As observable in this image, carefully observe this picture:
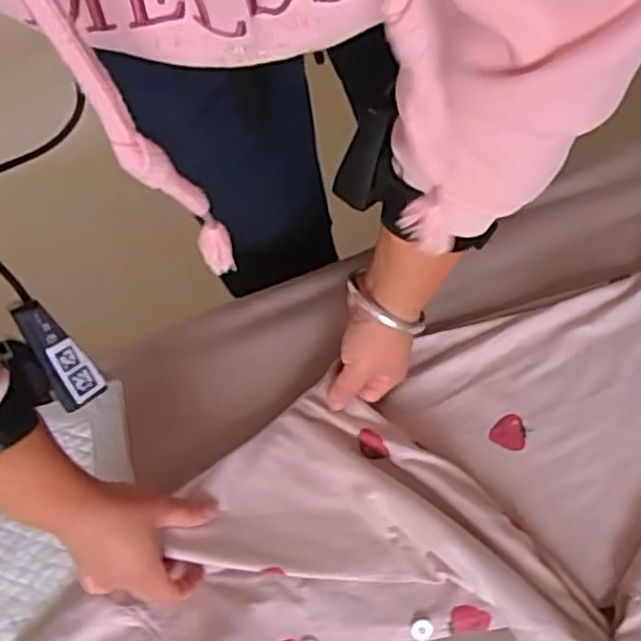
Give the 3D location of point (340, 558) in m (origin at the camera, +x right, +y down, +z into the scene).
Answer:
(0.016, 0.181, 0.508)

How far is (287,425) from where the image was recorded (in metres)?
0.57

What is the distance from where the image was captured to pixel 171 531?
518mm

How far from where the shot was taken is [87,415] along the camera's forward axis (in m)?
0.61

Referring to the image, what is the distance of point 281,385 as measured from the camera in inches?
23.86

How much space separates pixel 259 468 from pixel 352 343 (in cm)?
13.3

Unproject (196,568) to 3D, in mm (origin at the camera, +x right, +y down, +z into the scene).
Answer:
(-96, 197, 537)

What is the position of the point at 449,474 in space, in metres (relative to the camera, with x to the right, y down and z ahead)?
(0.100, 0.120, 0.519)

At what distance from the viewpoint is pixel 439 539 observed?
0.49 metres

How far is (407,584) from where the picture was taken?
502mm

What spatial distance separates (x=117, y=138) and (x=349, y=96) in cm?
46.2

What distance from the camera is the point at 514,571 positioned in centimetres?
46.8

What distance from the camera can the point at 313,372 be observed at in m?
0.60

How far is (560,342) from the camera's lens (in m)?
0.57
